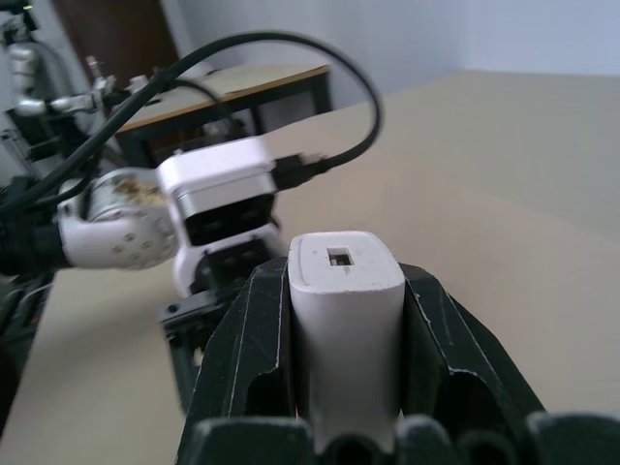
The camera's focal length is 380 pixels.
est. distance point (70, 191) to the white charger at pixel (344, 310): 23.2 cm.
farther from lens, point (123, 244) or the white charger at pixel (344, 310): Point (123, 244).
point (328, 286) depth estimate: 6.9 cm.
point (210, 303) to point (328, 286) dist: 12.6 cm.
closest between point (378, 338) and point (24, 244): Point (378, 338).
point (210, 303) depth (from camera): 18.3 cm.
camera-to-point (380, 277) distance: 7.2 cm.
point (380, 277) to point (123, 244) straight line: 21.4 cm.
